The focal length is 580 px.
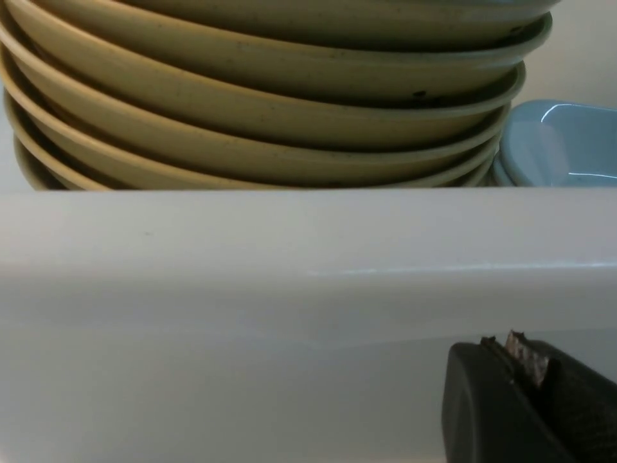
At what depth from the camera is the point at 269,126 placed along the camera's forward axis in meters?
0.173

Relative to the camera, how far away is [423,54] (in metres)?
0.169

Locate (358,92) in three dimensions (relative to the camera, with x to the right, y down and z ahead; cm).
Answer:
(1.5, -4.1, 17.3)

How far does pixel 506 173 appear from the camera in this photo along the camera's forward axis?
26.6 centimetres

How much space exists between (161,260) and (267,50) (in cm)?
8.0

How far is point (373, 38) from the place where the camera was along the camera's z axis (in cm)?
16.3

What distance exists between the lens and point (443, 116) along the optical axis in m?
0.185

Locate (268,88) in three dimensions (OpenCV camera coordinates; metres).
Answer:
(-0.012, -0.042, 0.170)

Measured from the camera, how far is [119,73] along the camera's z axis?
0.170m

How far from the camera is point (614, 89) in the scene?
412 millimetres

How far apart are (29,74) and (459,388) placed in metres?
0.162

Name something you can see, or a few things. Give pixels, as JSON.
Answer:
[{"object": "large white tub", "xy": [252, 257]}]

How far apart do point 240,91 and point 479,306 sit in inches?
3.66

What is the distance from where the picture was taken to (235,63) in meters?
0.163

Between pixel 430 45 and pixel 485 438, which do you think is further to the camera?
pixel 430 45

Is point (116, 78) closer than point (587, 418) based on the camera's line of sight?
No

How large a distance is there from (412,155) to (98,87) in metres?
0.101

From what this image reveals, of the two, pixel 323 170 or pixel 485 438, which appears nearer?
pixel 485 438
